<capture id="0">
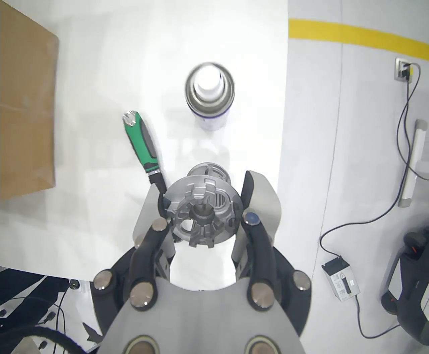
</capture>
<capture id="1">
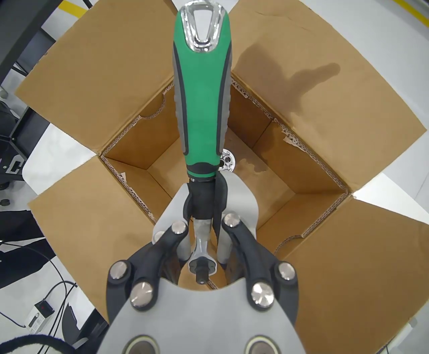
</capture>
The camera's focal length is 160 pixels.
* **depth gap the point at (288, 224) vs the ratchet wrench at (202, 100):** 19.9 centimetres
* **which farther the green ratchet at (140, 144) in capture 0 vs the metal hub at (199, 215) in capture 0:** the green ratchet
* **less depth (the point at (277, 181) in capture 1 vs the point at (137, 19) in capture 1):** the point at (137, 19) in capture 1
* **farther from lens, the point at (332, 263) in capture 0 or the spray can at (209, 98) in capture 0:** the point at (332, 263) in capture 0
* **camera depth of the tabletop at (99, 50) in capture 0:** 22.7 centimetres
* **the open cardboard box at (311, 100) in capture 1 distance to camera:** 20.7 centimetres
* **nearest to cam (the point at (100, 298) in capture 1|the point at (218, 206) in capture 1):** the point at (218, 206) in capture 1
